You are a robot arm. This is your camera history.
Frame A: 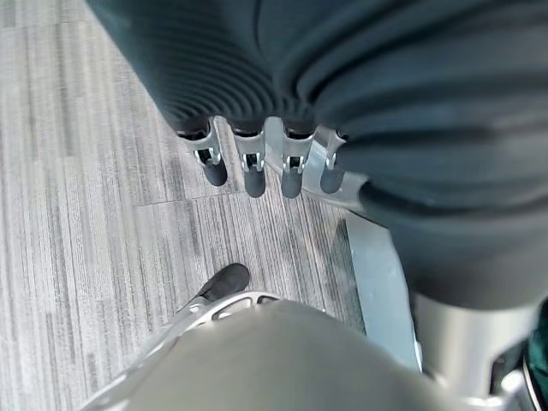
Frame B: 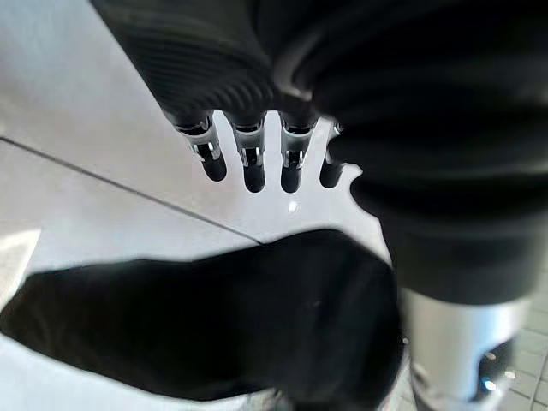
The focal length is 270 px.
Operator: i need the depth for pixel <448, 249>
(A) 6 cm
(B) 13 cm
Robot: A
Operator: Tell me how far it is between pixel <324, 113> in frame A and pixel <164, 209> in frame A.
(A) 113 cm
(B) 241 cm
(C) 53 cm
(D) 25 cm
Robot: C
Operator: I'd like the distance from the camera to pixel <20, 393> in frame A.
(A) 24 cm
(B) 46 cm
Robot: B
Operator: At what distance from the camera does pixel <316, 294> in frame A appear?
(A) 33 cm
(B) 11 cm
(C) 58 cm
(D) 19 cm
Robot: C
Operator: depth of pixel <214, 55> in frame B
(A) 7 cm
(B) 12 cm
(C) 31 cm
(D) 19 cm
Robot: A
